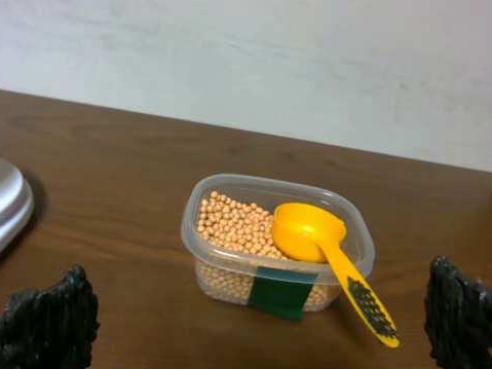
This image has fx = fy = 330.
Does aligning the hand with the yellow scoop at (308,229) involve moving right? Return JSON. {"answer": true}
Is the yellow scoop at (308,229) still farther away than 30 centimetres along the line the tool tip is pointing? Return JSON. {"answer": false}
